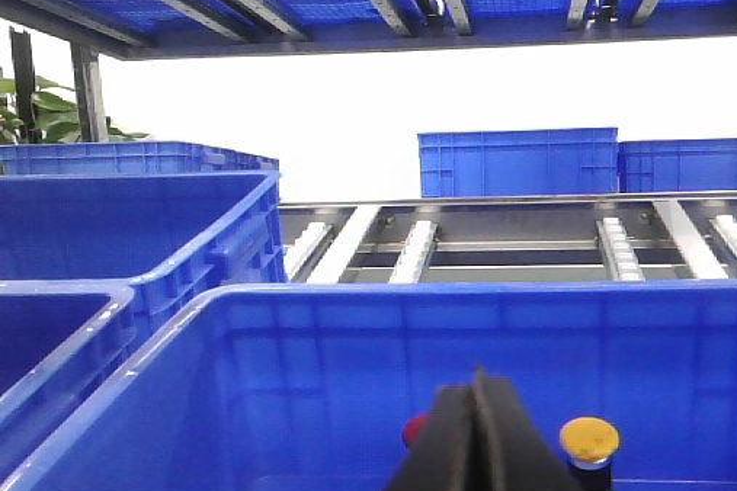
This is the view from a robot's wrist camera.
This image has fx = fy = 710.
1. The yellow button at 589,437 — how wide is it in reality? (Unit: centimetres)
around 3.4 centimetres
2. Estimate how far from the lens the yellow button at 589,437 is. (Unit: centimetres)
around 47.0 centimetres
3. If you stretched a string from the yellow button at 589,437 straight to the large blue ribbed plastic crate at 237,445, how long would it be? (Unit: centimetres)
around 25.9 centimetres
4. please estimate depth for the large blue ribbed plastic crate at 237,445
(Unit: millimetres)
around 534 millimetres
